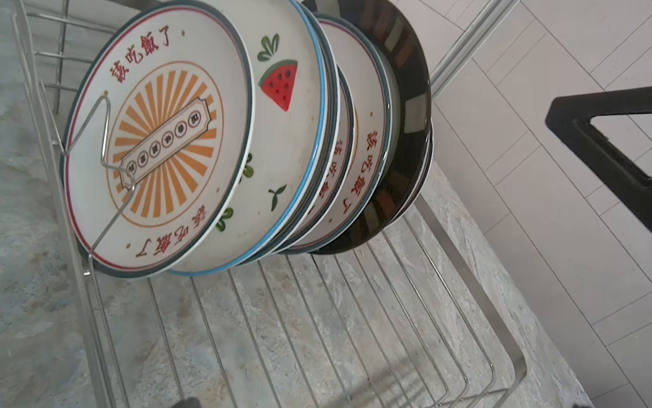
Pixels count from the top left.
From the camera's point of view, is the surface at column 522, row 307 or the surface at column 284, row 193 farther away? -> surface at column 522, row 307
What is the depth value of the surface at column 211, row 122 (centimetres)? Number only. -> 27.0
Of the surface at column 451, row 294 and the surface at column 136, row 171, which sits deeper in the scene? -> surface at column 451, row 294
